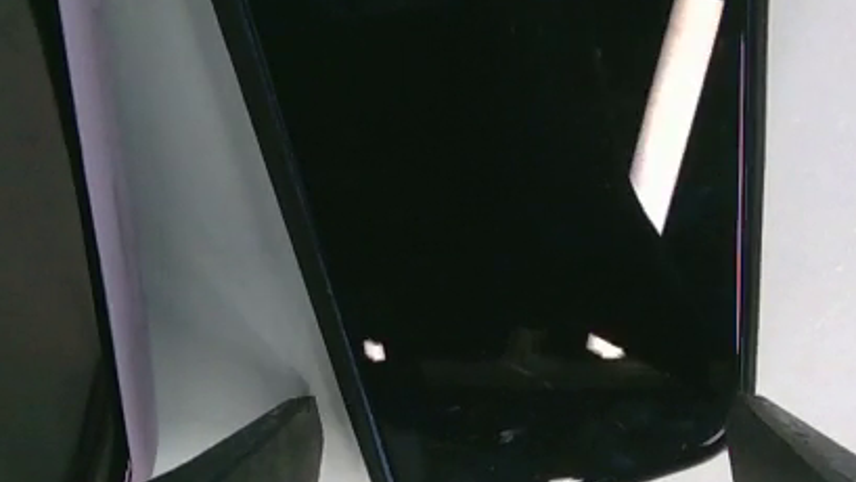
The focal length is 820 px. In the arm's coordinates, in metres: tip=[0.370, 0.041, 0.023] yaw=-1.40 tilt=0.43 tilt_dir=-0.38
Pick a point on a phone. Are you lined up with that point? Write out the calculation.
Phone: at (488, 17)
Spot straight below the gripper: (524, 424)
Gap right in the picture ≈ -0.004 m
Gap up in the picture ≈ 0.072 m
Picture right, in the arm's axes = (cos(yaw), sin(yaw)) = (cos(-1.40), sin(-1.40)) = (0.170, -0.985)
Picture up, in the arm's axes = (-sin(yaw), cos(yaw)) = (0.985, 0.170)
Move = gap right · picture right + gap up · picture up = -0.004 · (0.170, -0.985) + 0.072 · (0.985, 0.170) = (0.070, 0.016) m
New position = tip + move = (0.370, 0.041) + (0.070, 0.016) = (0.440, 0.057) m
Length of the move = √(0.070² + 0.016²) = 0.072 m
Lined up (within 0.02 m)? 0.072 ≥ 0.02, so no
